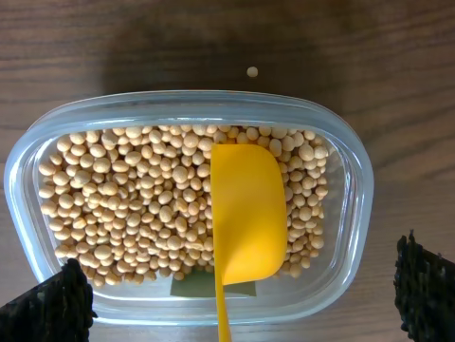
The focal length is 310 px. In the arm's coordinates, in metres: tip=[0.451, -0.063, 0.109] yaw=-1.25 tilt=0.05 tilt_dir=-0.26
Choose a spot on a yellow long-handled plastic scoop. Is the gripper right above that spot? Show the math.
Yellow long-handled plastic scoop: at (248, 209)
Where the gripper would land: (229, 217)
Gap right in the picture ≈ 0.008 m
Gap up in the picture ≈ 0.003 m
Picture right, in the arm's axes = (cos(yaw), sin(yaw)) = (cos(-1.25), sin(-1.25)) = (0.315, -0.949)
Picture up, in the arm's axes = (-sin(yaw), cos(yaw)) = (0.949, 0.315)
Move = gap right · picture right + gap up · picture up = 0.008 · (0.315, -0.949) + 0.003 · (0.949, 0.315) = (0.005, -0.007) m
Goal = tip + move = (0.451, -0.063) + (0.005, -0.007) = (0.456, -0.070) m
Length of the move = √(0.005² + (-0.007)²) = 0.009 m
Lined up (within 0.02 m)? 0.009 < 0.02, so yes
